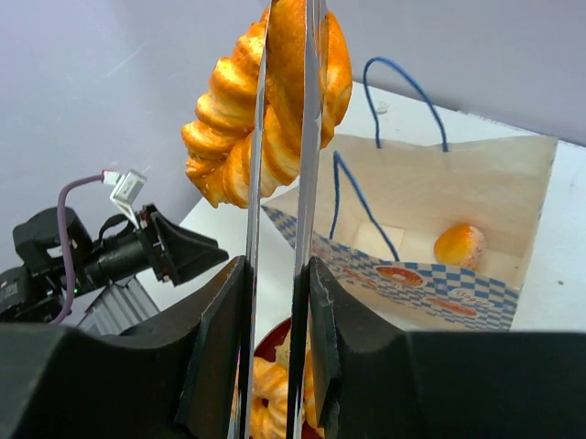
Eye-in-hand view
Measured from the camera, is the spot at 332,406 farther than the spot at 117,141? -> No.
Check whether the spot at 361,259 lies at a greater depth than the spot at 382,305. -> No.
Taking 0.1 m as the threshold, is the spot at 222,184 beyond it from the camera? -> Yes.
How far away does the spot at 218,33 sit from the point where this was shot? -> The spot at 218,33 sits about 0.792 m away.
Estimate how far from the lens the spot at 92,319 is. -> Roughly 0.879 m.
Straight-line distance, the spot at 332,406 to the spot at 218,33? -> It comes to 0.879 m.
